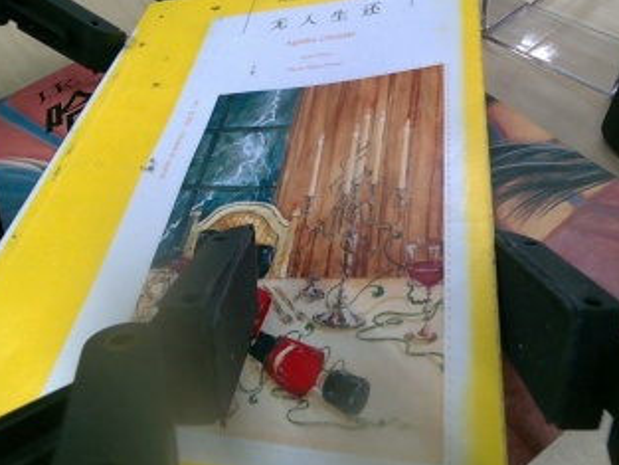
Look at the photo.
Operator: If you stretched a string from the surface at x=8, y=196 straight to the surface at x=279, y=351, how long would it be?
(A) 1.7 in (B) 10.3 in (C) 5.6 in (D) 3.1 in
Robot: C
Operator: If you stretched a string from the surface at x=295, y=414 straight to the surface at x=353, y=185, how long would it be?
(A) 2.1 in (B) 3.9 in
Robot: A
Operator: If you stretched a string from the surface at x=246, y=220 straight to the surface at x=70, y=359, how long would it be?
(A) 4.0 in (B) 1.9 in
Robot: B
